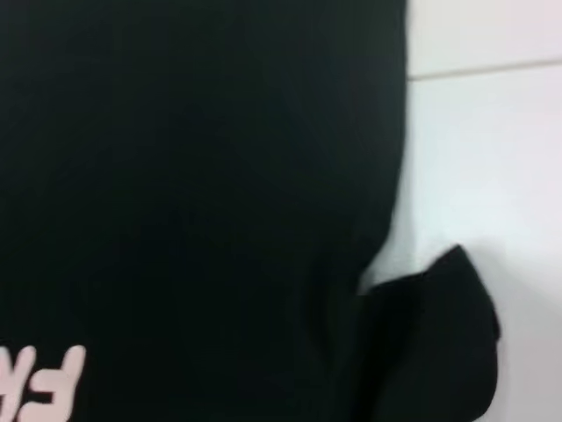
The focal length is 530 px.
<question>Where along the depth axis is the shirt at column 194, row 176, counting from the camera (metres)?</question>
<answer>~0.348 metres.</answer>
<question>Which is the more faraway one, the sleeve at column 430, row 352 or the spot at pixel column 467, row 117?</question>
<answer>The spot at pixel column 467, row 117.</answer>
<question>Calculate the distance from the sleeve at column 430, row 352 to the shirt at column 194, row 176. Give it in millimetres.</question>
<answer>~185 millimetres.</answer>
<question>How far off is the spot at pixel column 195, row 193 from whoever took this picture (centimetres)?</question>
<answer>~34.1 centimetres.</answer>
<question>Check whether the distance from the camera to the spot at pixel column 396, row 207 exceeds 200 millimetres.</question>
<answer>Yes.</answer>
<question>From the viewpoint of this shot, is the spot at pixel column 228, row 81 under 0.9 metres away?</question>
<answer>Yes.</answer>
